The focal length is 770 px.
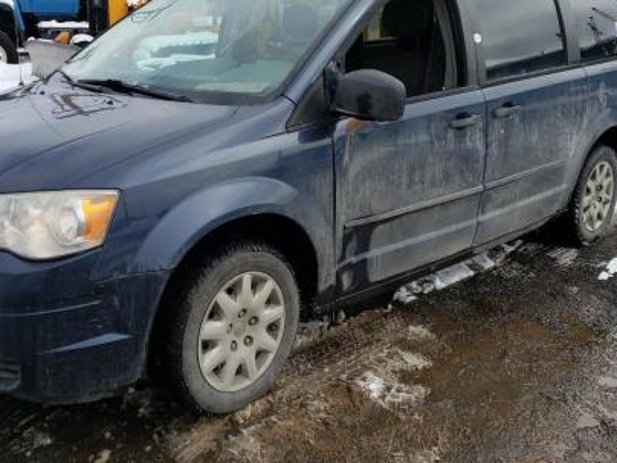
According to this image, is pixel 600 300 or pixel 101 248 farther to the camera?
pixel 600 300

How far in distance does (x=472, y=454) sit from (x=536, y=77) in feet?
7.50

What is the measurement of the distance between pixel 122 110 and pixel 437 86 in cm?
158

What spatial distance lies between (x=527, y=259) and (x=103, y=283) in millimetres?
3363

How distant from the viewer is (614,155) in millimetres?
5345

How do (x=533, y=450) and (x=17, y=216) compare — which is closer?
(x=17, y=216)

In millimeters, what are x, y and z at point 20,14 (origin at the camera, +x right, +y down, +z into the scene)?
(-5710, -4300, 14766)

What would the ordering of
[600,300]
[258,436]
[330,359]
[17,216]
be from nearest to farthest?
[17,216] < [258,436] < [330,359] < [600,300]

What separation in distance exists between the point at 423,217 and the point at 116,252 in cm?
167

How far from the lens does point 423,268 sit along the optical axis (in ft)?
12.7

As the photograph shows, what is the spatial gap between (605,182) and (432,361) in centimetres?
240

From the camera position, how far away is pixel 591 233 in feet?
17.6

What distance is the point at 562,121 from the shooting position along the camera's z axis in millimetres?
4575

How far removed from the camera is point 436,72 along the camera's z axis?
150 inches

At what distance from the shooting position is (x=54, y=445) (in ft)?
9.34

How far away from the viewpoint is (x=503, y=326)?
4113 millimetres

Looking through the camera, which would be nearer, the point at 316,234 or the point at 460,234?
the point at 316,234

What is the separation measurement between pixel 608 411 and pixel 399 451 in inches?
39.0

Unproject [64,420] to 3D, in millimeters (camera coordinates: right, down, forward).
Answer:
(-954, 741, 2998)

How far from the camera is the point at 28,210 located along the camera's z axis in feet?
8.23

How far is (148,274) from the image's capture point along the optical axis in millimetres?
2607

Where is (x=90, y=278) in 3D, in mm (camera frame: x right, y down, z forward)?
(-717, 156, 2505)

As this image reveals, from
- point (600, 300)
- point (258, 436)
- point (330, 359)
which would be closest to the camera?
point (258, 436)
